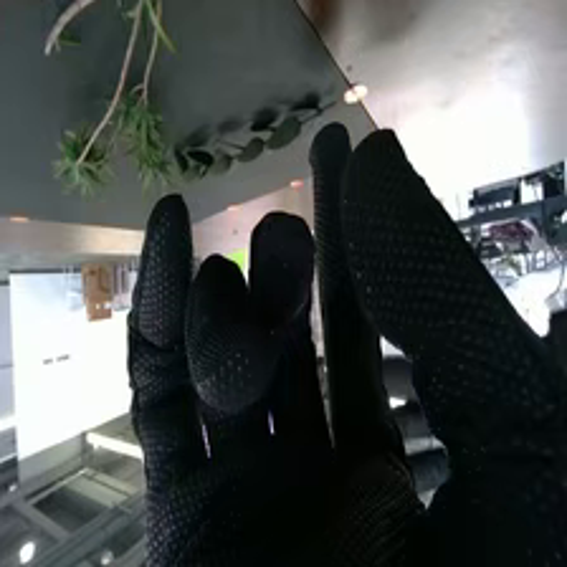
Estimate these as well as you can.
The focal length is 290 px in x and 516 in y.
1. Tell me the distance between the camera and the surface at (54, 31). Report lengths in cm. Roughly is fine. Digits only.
11
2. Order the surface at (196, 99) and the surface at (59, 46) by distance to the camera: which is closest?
surface at (59, 46)
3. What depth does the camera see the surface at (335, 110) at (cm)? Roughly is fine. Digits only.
19
